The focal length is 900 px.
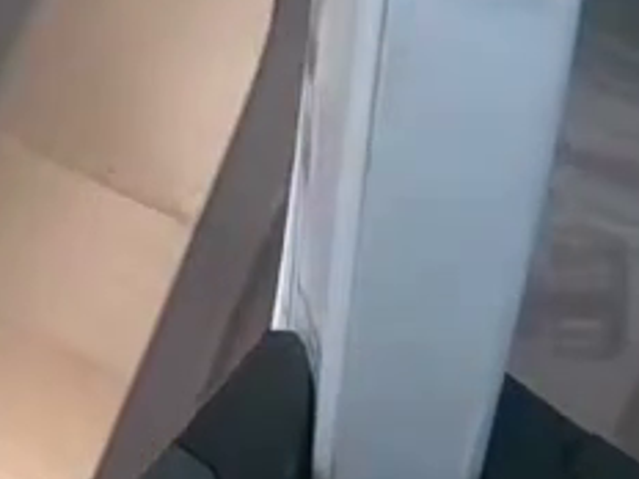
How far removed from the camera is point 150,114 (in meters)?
0.245

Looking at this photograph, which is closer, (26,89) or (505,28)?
(505,28)

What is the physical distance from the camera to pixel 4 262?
0.843ft

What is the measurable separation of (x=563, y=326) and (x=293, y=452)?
0.527ft

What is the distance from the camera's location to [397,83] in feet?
0.215

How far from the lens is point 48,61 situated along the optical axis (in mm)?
247

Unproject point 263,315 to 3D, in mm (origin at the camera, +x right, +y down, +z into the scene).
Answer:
(-16, 20, 239)

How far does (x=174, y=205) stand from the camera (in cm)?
25.0

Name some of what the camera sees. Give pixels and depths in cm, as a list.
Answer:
- white printed card (420, 309): 6.9 cm

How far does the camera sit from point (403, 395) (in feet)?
0.231

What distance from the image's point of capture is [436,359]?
2.76 inches

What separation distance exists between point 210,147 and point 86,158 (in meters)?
0.035

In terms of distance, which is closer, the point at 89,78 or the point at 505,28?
the point at 505,28

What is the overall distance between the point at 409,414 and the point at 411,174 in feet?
0.061

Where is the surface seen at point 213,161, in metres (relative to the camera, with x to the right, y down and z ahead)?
(-0.030, -0.022, 0.247)

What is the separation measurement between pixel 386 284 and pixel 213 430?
0.020 meters

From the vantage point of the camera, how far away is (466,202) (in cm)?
6.8

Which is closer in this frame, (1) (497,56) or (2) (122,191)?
(1) (497,56)
